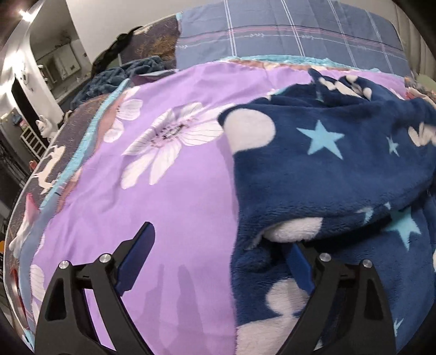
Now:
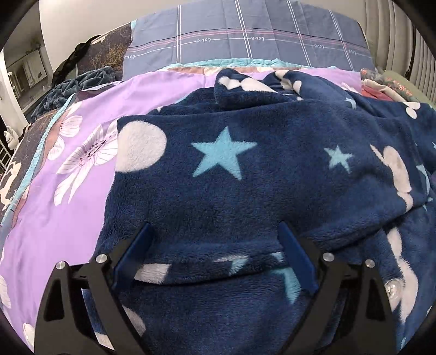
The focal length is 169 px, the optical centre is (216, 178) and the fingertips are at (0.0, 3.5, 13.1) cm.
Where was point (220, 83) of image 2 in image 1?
[321, 83]
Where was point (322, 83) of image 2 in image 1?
[384, 91]
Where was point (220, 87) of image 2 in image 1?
[323, 87]
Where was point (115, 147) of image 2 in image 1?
[212, 129]
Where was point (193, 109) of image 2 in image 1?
[297, 101]
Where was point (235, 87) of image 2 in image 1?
[333, 89]
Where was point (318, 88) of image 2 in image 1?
[385, 96]
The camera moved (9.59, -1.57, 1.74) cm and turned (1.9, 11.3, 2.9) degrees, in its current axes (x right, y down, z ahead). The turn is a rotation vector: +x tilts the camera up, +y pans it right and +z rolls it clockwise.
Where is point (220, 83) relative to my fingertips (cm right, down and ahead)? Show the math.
Same point in image 1: (321, 83)
Lens distortion: too large to triangulate
Estimated depth ~ 18.0 cm
Right of the camera ~ 0.5 cm
Down from the camera ~ -11.5 cm
Offset = (right, down, depth) - fingertips = (0.5, -11.5, 18.0) - (0.0, 3.5, 13.1) = (0.5, -15.0, 4.9) cm
Would the fingertips close on that exact spot? no
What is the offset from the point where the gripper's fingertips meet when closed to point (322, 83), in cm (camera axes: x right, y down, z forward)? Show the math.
Same point in image 1: (384, 91)
Lens distortion: too large to triangulate
Estimated depth ~ 18.9 cm
Right of the camera ~ 16.3 cm
Down from the camera ~ -14.7 cm
Offset = (right, down, depth) - fingertips = (16.3, -14.7, 18.9) - (0.0, 3.5, 13.1) = (16.3, -18.2, 5.8) cm
Would the fingertips close on that exact spot? no
